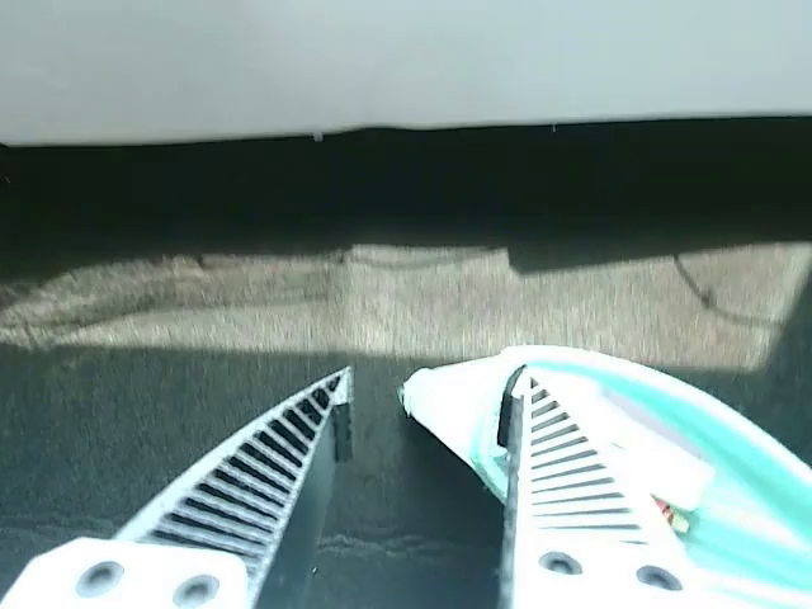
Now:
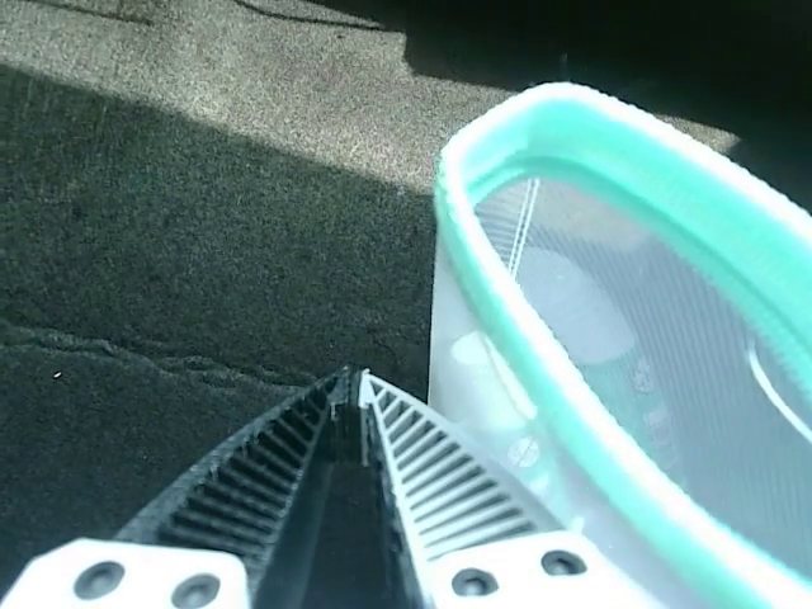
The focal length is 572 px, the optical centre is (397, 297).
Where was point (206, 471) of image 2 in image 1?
on the gripper
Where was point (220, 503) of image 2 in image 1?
on the gripper
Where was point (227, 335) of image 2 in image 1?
[430, 514]
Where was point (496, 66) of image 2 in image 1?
[582, 252]
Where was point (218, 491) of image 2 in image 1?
on the gripper
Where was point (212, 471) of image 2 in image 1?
on the gripper
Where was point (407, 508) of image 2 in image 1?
on the gripper
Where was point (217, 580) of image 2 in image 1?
on the gripper
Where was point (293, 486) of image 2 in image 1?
on the gripper
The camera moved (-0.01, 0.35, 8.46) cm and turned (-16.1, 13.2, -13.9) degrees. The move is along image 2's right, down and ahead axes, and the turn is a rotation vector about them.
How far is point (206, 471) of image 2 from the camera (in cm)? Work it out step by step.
Match in image 1: it moves with the camera, so can't triangulate
Depth: about 10.0 cm
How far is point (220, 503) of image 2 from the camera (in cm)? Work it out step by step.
Match in image 1: it moves with the camera, so can't triangulate
Depth: about 9.5 cm
